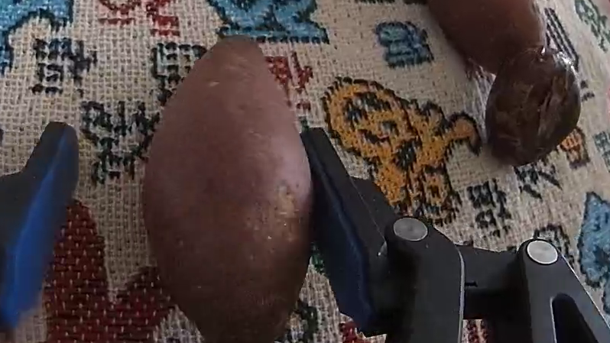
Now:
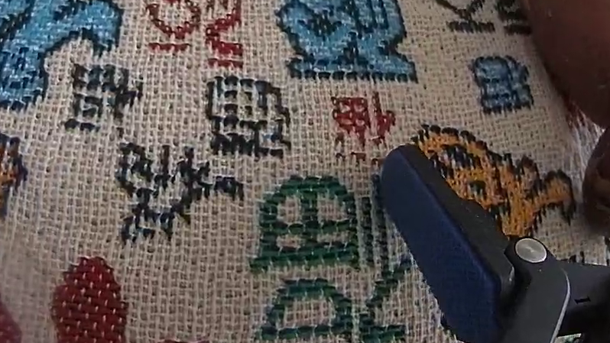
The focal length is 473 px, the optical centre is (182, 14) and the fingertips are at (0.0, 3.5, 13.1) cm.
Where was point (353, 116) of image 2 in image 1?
[277, 71]
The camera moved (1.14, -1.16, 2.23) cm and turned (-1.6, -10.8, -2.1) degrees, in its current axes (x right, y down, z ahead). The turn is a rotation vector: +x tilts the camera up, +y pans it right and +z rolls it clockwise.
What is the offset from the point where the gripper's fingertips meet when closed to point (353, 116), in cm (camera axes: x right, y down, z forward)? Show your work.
Same point in image 1: (277, 71)
Lens distortion: too large to triangulate
Depth ≈ 11.9 cm
Right of the camera ≈ 4.6 cm
Down from the camera ≈ 2.7 cm
From the fingertips = (right, down, depth) − fingertips = (4.6, 2.7, 11.9) − (0.0, 3.5, 13.1) = (4.6, -0.8, -1.2) cm
Between the fingers? maybe
